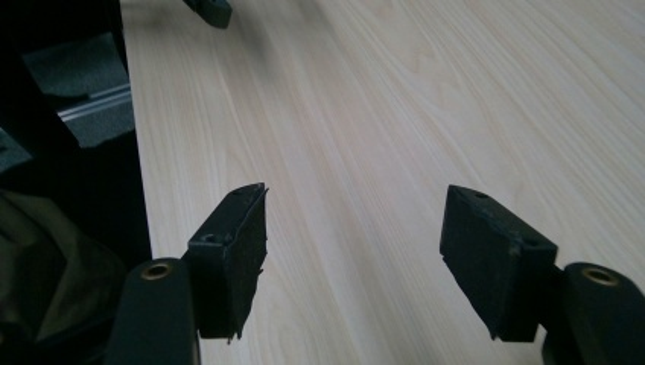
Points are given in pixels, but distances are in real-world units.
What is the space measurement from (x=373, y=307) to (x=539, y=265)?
0.470 ft

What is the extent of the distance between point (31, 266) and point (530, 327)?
386 millimetres

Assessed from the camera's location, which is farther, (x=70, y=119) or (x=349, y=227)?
(x=70, y=119)

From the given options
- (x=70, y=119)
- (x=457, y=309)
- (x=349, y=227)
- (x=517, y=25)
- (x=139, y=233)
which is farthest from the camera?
(x=70, y=119)

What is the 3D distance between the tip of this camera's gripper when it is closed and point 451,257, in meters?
0.037

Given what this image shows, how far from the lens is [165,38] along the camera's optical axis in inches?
12.83

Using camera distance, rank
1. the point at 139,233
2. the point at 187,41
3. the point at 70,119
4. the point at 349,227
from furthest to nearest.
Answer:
the point at 70,119 > the point at 139,233 > the point at 187,41 > the point at 349,227

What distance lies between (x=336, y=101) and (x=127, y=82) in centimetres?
118.5

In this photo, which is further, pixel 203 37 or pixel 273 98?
pixel 203 37

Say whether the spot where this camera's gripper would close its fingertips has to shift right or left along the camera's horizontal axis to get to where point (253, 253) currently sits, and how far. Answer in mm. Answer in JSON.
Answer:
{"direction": "left", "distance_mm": 26}

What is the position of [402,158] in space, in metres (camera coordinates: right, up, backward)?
(0.058, 0.017, -0.241)

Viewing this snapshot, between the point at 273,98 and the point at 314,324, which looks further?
the point at 273,98

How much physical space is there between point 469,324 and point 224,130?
0.220m

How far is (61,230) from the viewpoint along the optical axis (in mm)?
323

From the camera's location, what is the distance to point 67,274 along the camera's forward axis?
0.307 meters

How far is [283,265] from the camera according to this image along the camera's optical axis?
0.214m

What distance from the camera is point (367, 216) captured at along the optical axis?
22.3 cm

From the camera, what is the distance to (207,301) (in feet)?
0.232

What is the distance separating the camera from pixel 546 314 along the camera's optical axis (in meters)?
0.068

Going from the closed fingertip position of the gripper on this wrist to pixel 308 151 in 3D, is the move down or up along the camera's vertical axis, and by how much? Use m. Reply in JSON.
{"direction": "up", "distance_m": 0.030}

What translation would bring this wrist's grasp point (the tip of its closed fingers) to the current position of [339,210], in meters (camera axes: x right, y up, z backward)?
(0.003, -0.013, -0.115)

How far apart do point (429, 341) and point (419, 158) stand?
0.394 ft

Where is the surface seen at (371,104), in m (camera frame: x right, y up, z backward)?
(0.040, 0.063, -0.266)

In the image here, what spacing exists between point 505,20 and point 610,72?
0.093 m

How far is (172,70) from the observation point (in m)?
0.304

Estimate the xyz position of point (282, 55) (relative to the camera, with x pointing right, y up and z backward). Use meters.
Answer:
(-0.036, 0.116, -0.301)

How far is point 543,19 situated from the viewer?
11.47 inches
